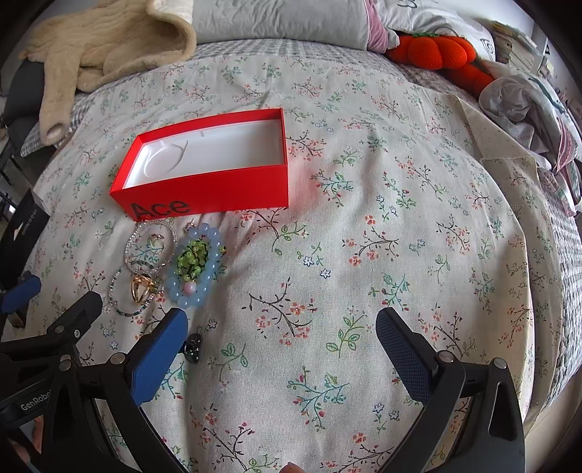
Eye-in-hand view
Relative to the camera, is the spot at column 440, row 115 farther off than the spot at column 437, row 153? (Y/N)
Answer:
Y
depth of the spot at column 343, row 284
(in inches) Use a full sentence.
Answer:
The camera sees the spot at column 343, row 284 at a depth of 7.3 in.
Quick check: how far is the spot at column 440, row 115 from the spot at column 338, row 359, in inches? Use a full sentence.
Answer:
The spot at column 440, row 115 and the spot at column 338, row 359 are 19.7 in apart.
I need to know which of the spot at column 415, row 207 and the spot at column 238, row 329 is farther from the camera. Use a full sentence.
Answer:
Between the spot at column 238, row 329 and the spot at column 415, row 207, the one that lies farther from the camera is the spot at column 415, row 207.
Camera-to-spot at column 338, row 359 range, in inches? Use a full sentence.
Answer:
The distance between the lens and the spot at column 338, row 359 is 6.0 in.
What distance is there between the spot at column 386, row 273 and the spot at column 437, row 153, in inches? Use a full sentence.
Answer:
As the crow flies, the spot at column 386, row 273 to the spot at column 437, row 153 is 9.2 in.
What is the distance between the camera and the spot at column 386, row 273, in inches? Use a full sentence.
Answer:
Measured from the camera, the spot at column 386, row 273 is 7.4 in away.
